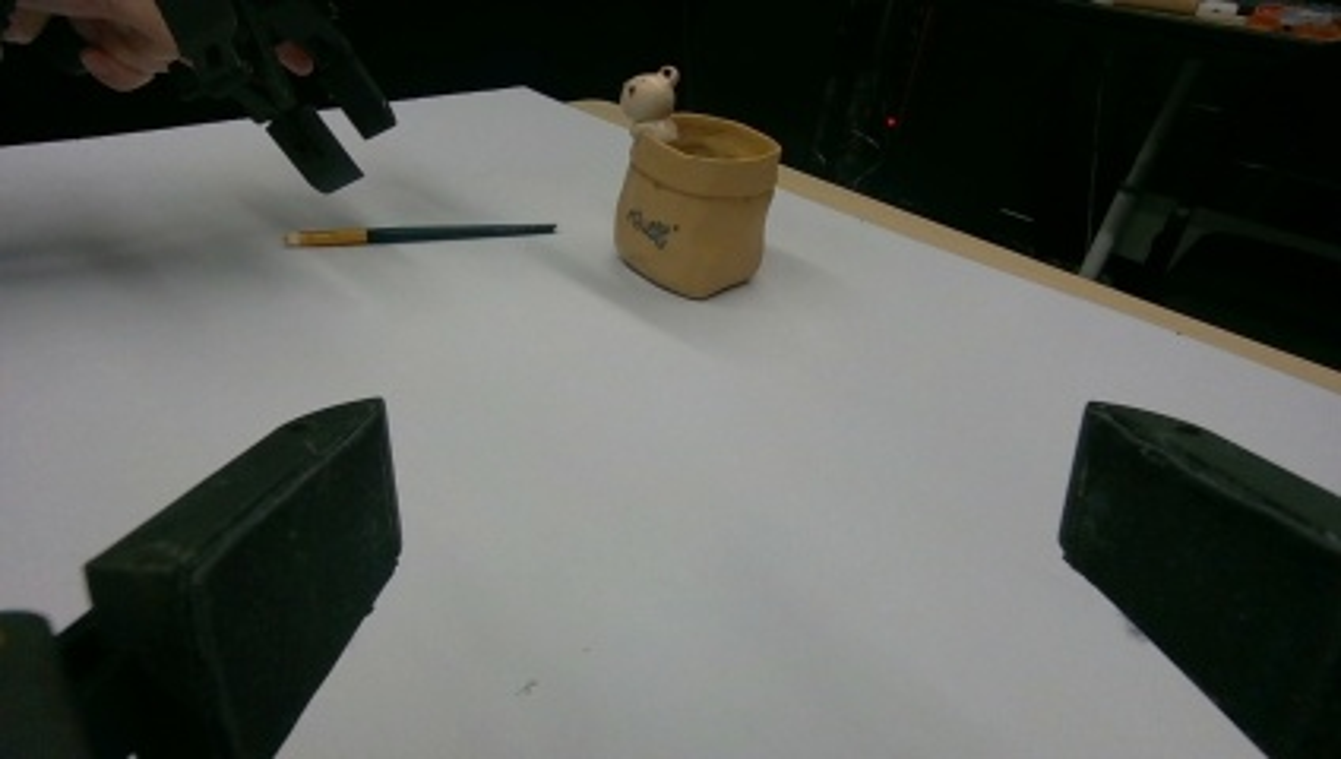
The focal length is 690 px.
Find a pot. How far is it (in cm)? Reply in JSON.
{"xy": [697, 197], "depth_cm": 33.5}
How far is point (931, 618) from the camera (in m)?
0.215
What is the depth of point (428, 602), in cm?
20.4
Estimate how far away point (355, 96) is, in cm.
38.2
